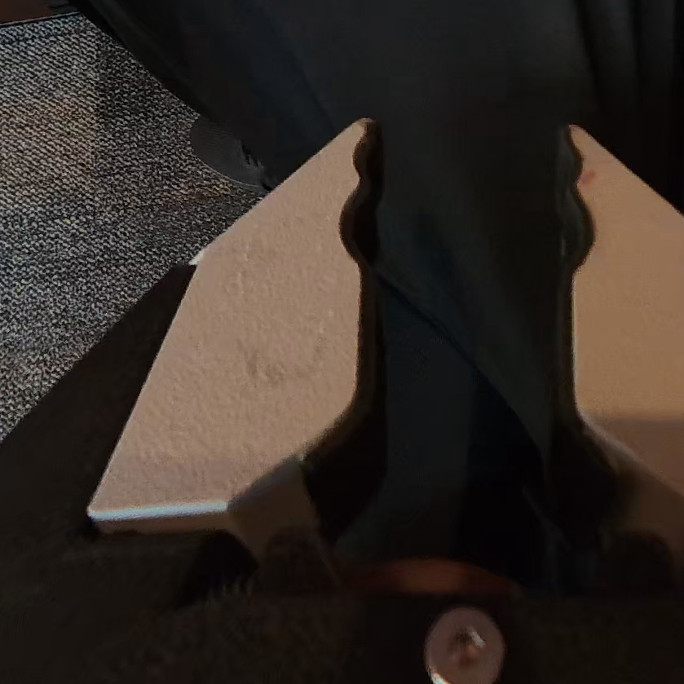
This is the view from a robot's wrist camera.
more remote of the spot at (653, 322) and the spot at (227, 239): spot at (227, 239)
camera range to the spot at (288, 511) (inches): 2.9
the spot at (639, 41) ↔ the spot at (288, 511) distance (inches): 5.9
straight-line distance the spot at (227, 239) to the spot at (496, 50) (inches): 4.0
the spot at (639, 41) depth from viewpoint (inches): 6.0
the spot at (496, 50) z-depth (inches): 6.2
